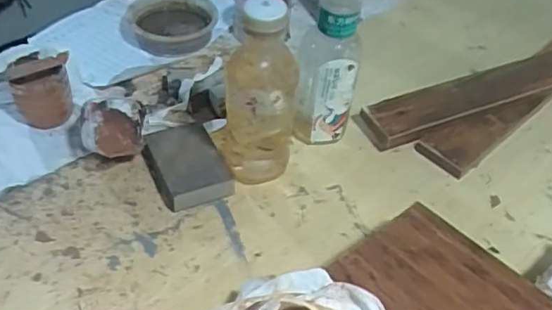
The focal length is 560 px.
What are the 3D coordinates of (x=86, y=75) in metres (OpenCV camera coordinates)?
(-0.259, -0.109, 0.762)

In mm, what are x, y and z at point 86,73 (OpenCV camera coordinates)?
(-259, -112, 765)

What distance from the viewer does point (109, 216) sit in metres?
0.571

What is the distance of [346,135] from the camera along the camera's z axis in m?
0.679

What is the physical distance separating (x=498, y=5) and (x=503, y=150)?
0.343m

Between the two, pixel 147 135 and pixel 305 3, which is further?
pixel 305 3

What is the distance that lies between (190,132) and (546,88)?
0.462 metres

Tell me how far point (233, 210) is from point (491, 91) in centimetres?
36.6

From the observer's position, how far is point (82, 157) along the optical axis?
24.51 inches

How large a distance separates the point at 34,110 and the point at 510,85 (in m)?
0.584

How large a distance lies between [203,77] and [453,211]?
0.332m

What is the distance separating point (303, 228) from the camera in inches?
23.10

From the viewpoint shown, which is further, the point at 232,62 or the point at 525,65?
the point at 525,65

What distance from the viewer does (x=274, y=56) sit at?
513mm

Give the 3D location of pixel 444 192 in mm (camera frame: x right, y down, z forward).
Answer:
(189, 42, 640)

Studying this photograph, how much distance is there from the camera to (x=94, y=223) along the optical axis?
0.563m

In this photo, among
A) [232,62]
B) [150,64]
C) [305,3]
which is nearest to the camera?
[232,62]

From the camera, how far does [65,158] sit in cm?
62.8

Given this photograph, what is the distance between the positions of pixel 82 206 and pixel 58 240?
0.146ft

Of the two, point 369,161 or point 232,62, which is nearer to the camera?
point 232,62

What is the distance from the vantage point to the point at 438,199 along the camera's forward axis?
63.0 centimetres

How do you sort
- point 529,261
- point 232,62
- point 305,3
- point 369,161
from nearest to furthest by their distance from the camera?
1. point 232,62
2. point 529,261
3. point 369,161
4. point 305,3

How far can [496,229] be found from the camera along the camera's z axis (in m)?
0.611
